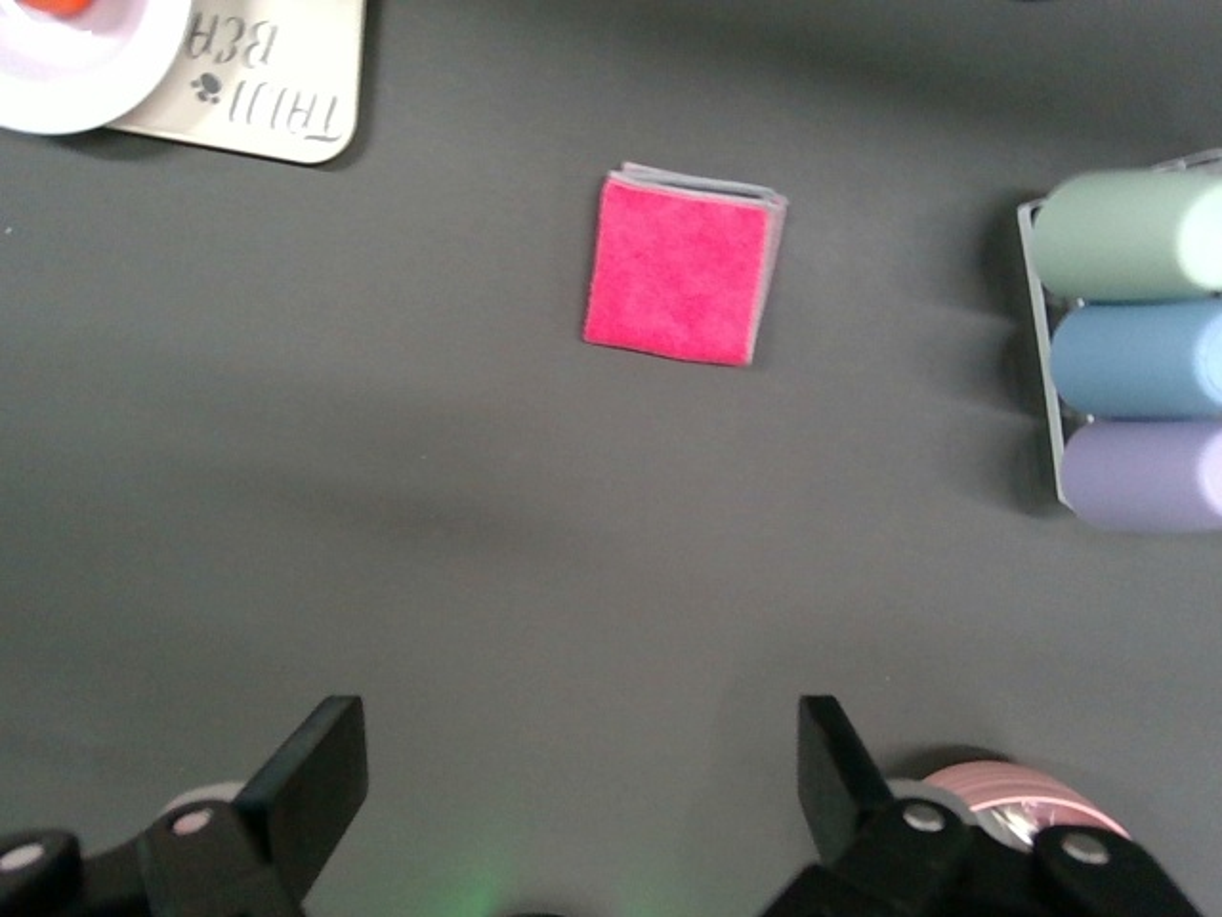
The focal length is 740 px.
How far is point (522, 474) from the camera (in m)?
0.57
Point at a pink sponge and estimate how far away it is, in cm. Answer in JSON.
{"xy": [682, 268], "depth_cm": 50.9}
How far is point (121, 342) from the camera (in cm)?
55.7
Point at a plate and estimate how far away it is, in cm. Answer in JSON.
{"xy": [77, 67], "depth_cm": 50.5}
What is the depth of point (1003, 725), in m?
0.60
